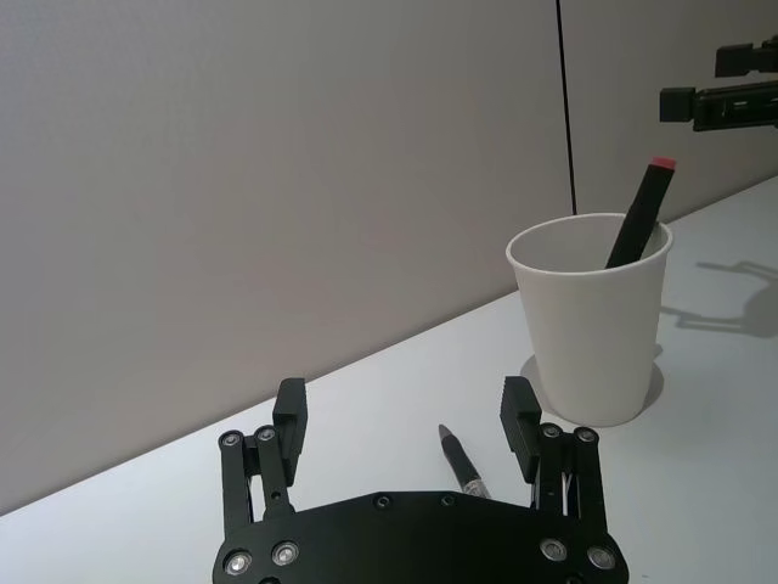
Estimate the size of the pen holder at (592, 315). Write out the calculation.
Actual size ~ 13.0 cm
Opposite edges: (561, 416), (594, 214)
Size in pixels = sqrt((594 - 561)**2 + (416 - 214)**2) = 205 px
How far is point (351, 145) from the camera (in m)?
0.37
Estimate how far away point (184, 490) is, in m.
0.33
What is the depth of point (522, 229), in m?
0.46
